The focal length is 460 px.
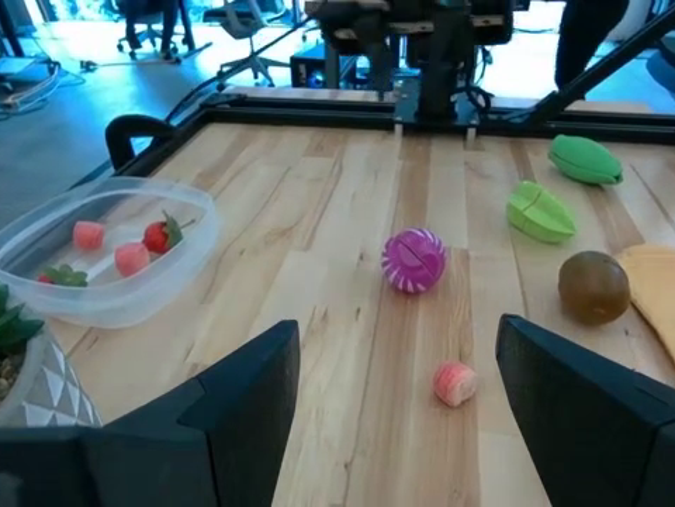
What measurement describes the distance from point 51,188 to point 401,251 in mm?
2690

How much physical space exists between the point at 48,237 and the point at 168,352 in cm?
18.8

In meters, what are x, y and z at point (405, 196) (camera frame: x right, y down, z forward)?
(0.080, -0.067, 0.533)

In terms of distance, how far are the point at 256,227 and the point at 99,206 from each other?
0.160 m

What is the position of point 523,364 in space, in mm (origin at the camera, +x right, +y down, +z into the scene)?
(38, 22, 90)

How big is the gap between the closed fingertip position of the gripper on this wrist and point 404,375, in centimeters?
23.0

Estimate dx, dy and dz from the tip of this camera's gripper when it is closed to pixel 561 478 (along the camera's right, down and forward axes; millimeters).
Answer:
(25, 19, -32)

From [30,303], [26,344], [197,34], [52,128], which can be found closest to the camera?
[26,344]

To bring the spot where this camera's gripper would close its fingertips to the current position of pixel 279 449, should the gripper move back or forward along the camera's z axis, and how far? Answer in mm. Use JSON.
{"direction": "back", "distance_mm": 21}

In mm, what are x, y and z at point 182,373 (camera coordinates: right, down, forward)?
(-113, 88, 337)

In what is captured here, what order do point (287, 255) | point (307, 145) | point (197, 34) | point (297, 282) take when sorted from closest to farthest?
1. point (297, 282)
2. point (287, 255)
3. point (307, 145)
4. point (197, 34)

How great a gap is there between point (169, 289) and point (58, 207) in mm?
168

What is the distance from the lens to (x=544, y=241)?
45.0cm

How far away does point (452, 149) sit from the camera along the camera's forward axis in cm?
63.6

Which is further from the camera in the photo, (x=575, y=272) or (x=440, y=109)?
(x=440, y=109)

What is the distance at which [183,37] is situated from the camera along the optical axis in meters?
4.424

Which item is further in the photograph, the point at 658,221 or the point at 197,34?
the point at 197,34

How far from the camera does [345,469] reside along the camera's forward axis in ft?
0.893

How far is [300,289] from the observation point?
40.8 cm

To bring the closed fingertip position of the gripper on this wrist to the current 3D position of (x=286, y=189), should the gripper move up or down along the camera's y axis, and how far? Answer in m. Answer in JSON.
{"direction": "up", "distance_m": 0.098}

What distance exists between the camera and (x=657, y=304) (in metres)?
0.358

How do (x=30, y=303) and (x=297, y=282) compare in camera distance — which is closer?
(x=30, y=303)

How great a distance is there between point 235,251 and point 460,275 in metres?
0.220

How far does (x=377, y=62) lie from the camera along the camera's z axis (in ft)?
1.452

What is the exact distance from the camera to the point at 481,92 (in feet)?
2.271

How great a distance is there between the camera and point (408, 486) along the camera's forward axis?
262 mm

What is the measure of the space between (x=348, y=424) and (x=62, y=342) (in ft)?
0.781
